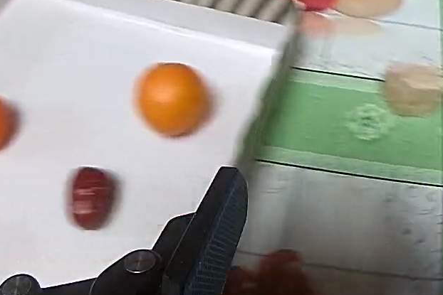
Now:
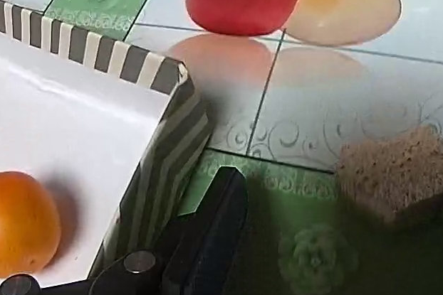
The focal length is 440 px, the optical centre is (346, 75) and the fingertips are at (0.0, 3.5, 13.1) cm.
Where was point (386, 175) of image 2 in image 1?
[405, 77]
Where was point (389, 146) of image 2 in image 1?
[404, 66]
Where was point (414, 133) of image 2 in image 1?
[417, 61]
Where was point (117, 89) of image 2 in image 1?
[243, 26]
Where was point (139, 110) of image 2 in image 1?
[255, 42]
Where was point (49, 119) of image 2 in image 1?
[180, 51]
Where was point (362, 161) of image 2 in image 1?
[390, 71]
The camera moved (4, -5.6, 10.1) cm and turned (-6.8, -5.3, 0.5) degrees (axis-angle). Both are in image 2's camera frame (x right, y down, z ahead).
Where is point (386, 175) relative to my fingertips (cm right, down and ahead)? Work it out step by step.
In image 1: (405, 77)
Lens distortion: small
With the camera's turn undone = (405, 77) rotated by (6.8, 5.3, -0.5) degrees = (447, 23)
Shift in y = 23 - 175 = -152 px
Pixels from centre = 23 - 75 = -52 px
Depth = (focal length × move down - pixels from centre × move ahead) / shift = (440 × (-5.6) - (-52) × 10.1) / (-152) = (-2464 - (-525.2)) / (-152) = -1938.8 / (-152) = 12.8 cm
Right of the camera = (x - centre x) × depth / focal length = (386 - 346) × 12.8 / 440 = 1.2 cm
Down from the camera = (y - centre y) × depth / focal length = (175 - 75) × 12.8 / 440 = 2.9 cm
Offset = (right, down, depth) - fingertips = (1.2, 2.9, 12.8) - (0.0, 3.5, 13.1) = (1.2, -0.6, -0.3) cm
If I closed now, would that point be between the fingertips? yes
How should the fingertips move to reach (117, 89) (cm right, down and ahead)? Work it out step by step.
In image 1: (243, 26)
Lens distortion: too large to triangulate
Estimated depth ≈ 12.8 cm
Right of the camera ≈ -7.3 cm
Down from the camera ≈ 0.5 cm
Offset = (right, down, depth) - fingertips = (-7.3, 0.5, 12.8) - (0.0, 3.5, 13.1) = (-7.3, -3.0, -0.3) cm
If I closed now, would that point be between the fingertips? no
